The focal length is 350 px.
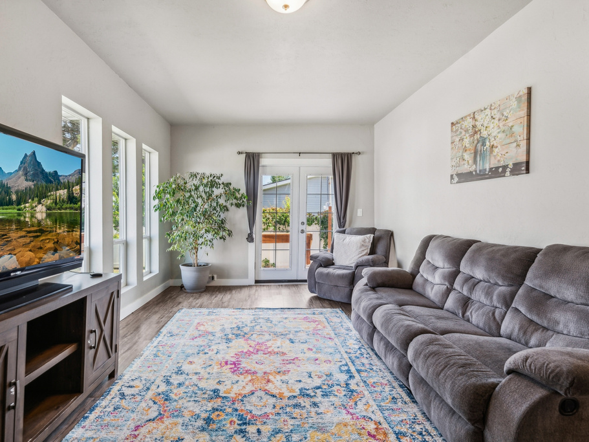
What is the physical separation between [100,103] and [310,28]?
204 centimetres

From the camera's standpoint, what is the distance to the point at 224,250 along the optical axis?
219 inches

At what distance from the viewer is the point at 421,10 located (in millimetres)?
2463

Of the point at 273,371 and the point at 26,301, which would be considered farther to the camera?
the point at 273,371

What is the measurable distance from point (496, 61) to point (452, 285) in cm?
179

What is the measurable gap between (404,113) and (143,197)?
368cm

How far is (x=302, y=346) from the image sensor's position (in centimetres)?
299

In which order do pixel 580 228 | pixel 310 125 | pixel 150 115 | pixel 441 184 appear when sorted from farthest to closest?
pixel 310 125, pixel 150 115, pixel 441 184, pixel 580 228

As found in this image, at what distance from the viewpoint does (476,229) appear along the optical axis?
298cm

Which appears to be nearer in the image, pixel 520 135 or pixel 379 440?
pixel 379 440

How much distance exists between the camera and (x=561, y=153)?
2.15 metres

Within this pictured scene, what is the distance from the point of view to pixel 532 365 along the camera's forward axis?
133 cm

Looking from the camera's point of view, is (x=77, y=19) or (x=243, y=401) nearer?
(x=243, y=401)

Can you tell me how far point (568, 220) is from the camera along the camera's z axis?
2.11 meters

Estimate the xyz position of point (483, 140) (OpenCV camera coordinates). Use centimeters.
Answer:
(156, -66, 285)

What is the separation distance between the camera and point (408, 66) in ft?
11.2

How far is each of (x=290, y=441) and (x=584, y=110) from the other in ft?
8.01

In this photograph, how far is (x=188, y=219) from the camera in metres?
4.96

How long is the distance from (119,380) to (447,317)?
2.30 meters

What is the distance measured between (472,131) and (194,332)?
10.2 ft

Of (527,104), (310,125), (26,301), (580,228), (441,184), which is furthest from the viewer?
(310,125)

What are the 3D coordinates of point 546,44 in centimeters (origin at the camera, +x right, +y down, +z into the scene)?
(164, -114, 225)

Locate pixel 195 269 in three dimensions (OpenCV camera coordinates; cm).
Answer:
(-143, 70, 505)
